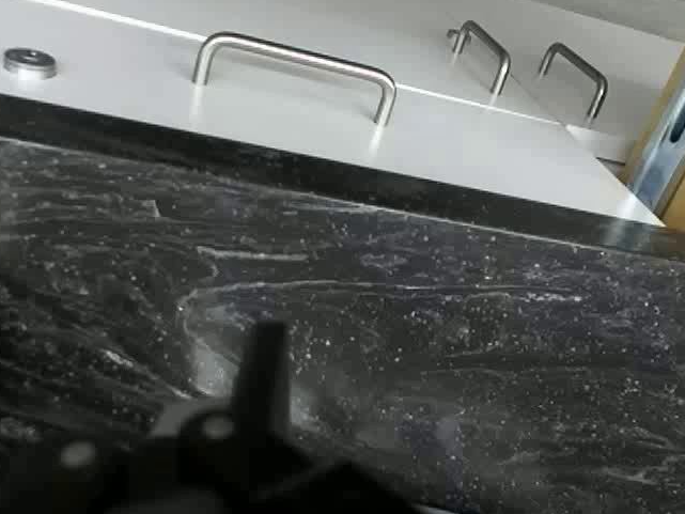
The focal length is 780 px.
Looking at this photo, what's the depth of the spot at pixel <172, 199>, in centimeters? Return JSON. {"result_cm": 31.1}
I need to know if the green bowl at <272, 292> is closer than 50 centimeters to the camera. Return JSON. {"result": null}
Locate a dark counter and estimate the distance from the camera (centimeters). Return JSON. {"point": [460, 293], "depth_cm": 35.3}
